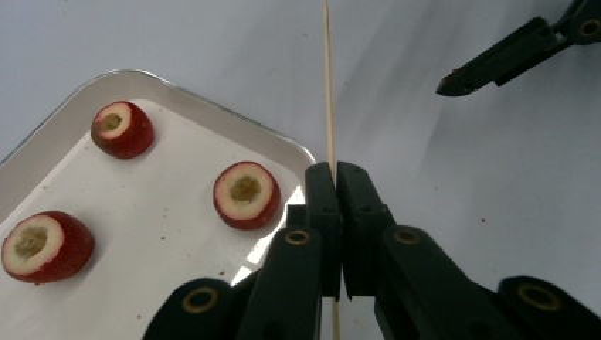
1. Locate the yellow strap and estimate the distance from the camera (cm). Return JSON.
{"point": null, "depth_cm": null}
